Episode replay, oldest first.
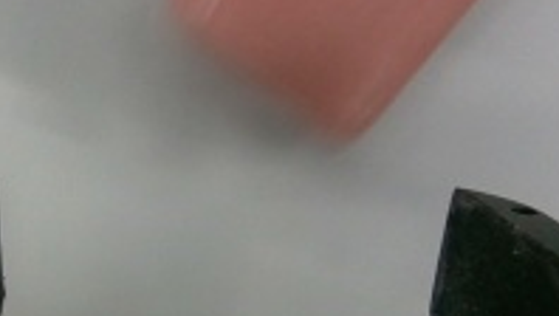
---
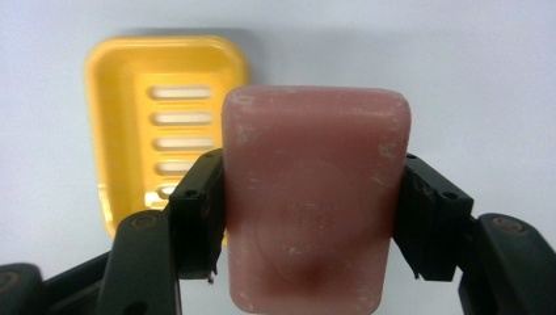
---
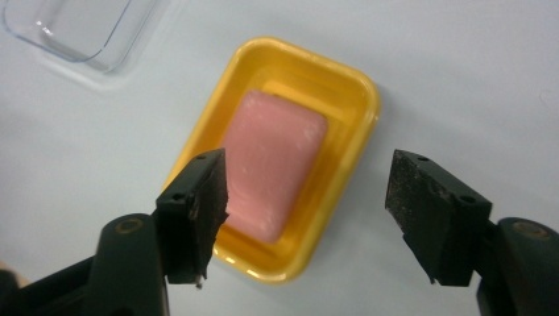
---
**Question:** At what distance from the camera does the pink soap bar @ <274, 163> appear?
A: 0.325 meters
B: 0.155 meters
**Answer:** B

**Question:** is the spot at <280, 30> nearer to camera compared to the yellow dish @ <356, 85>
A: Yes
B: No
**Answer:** B

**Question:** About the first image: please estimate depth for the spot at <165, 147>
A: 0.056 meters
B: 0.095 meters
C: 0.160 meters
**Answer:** C

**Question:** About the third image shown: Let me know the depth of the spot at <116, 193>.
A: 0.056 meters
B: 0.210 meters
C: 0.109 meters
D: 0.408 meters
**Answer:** B

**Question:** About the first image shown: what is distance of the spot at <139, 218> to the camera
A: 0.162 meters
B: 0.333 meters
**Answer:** A

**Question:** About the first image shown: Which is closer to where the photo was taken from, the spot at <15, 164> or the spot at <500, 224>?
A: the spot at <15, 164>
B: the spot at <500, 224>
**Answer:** B

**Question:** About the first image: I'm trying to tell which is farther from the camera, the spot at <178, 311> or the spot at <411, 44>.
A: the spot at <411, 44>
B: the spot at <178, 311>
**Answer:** B

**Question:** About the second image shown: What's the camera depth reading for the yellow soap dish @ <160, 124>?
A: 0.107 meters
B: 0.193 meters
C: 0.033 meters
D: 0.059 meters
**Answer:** B

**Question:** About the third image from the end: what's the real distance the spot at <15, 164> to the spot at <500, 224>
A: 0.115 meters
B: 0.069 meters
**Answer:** A

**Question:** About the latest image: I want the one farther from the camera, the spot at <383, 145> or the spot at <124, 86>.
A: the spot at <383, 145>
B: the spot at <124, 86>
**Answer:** B

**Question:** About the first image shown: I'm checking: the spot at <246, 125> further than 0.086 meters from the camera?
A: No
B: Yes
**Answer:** B

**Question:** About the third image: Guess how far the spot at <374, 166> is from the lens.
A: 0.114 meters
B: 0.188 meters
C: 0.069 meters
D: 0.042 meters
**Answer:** B

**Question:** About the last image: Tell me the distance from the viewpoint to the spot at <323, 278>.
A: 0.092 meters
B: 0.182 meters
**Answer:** B

